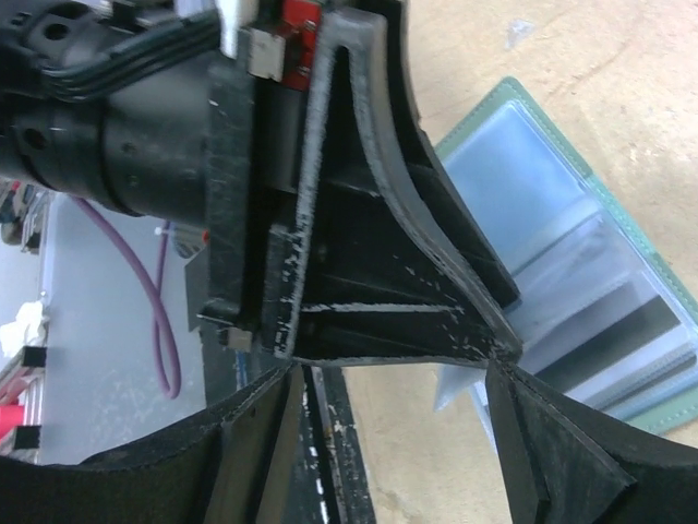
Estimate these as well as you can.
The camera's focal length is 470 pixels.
**Question:** What's the range from the camera to the surface at (412, 298)? Tell me briefly.
**Answer:** 5.6 in, roughly.

**Question:** dist the surface at (412, 298) to the surface at (589, 120)? Tell me briefly.
**Answer:** roughly 5.4 in

**Question:** Find the depth of the surface at (183, 49). Tell me briefly.
**Answer:** Depth: 4.7 in.

**Question:** What's the camera's distance to the surface at (182, 54)? Tell me briefly.
**Answer:** Depth: 4.8 in.

**Question:** Which one is farther, camera-wise: the surface at (280, 124) or the surface at (590, 453)? Tell me briefly.
**Answer:** My answer is the surface at (280, 124).

